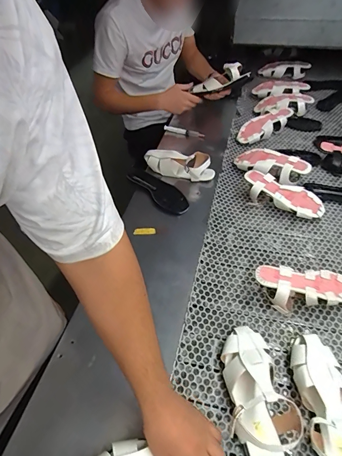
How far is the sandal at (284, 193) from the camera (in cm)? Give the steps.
Edge pixels: (245, 180), (324, 207)
Real size: about 24.6 cm
Apparent size = sqrt((324 - 245)^2 + (207 - 180)^2) = 83 px
Focal length: about 320 px
Distance from the camera = focal length * real size / apparent size = 320 * 24.6 / 83 = 94.8 cm
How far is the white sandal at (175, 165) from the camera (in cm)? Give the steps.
Edge pixels: (148, 167), (214, 170)
Real size: about 21.5 cm
Apparent size = sqrt((214 - 148)^2 + (170 - 167)^2) = 66 px
Distance from the camera = focal length * real size / apparent size = 320 * 21.5 / 66 = 104.2 cm
